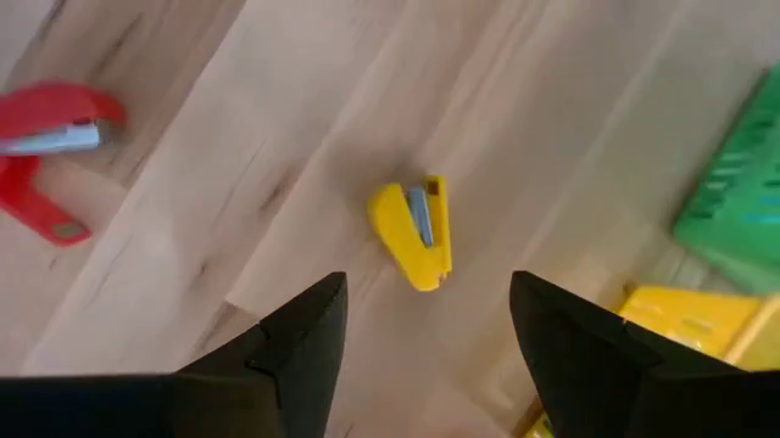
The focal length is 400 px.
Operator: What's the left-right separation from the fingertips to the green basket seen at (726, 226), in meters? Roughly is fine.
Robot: 0.11 m right
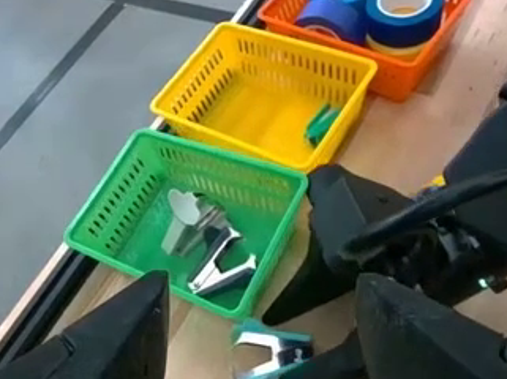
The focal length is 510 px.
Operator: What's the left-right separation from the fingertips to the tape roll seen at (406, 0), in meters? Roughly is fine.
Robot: 0.15 m right
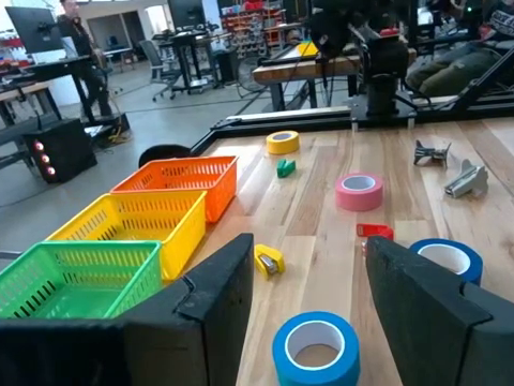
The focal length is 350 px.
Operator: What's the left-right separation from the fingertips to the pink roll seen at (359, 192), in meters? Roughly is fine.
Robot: 0.09 m right
